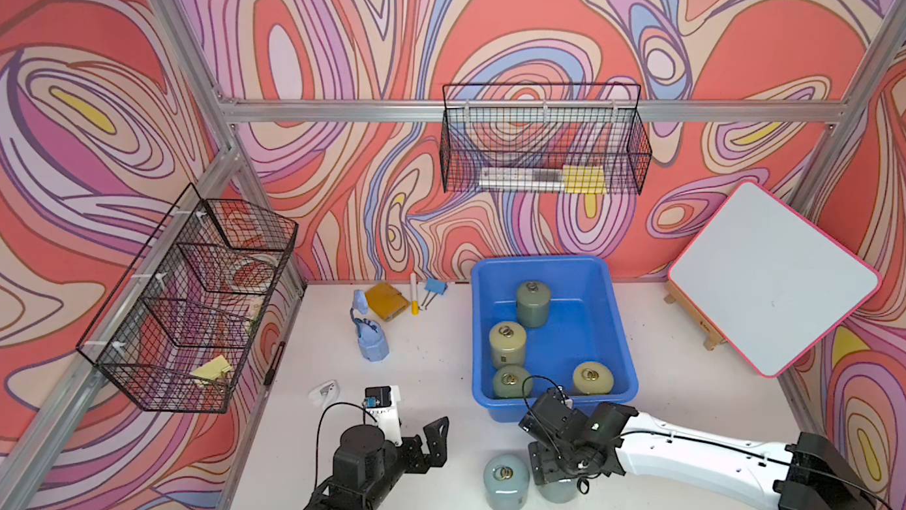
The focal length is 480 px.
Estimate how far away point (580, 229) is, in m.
1.16
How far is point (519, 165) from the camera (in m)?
1.03
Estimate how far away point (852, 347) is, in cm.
91.0
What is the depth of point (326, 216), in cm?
111.3
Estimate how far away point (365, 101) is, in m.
0.91
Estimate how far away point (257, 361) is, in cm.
107.3
